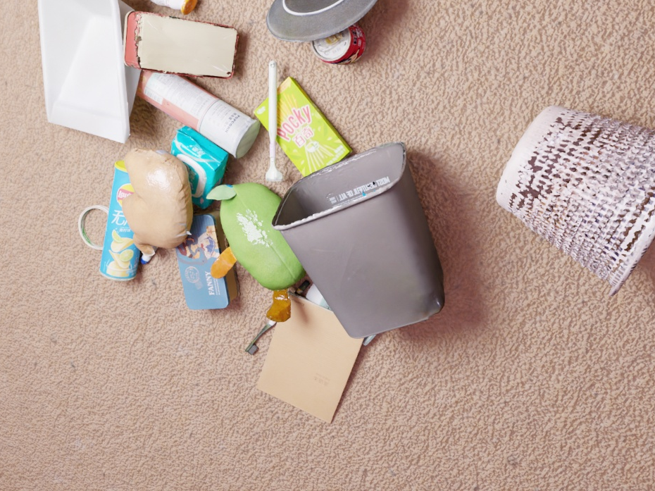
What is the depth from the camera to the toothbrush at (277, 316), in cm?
114.1
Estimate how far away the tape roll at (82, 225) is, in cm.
123.0
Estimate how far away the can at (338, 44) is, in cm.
95.8
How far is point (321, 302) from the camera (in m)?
1.08
